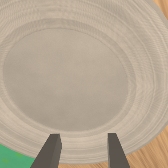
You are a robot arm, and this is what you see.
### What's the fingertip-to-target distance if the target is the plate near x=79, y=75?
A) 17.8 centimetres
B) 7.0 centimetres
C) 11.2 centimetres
B)

